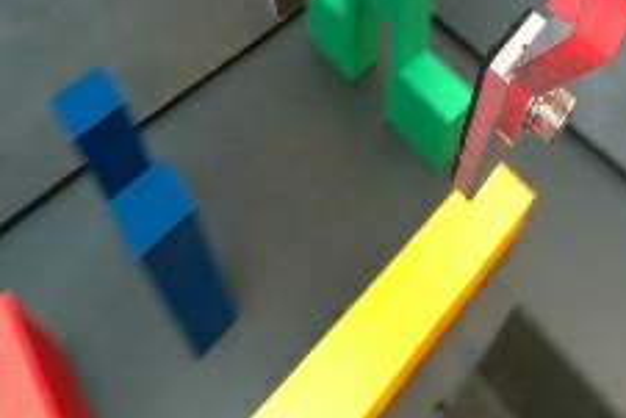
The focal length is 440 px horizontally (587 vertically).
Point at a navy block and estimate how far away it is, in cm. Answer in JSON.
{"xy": [159, 220], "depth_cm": 19.7}
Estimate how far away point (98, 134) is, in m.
0.228
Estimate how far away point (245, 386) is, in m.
0.259
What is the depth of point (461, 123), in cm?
31.4
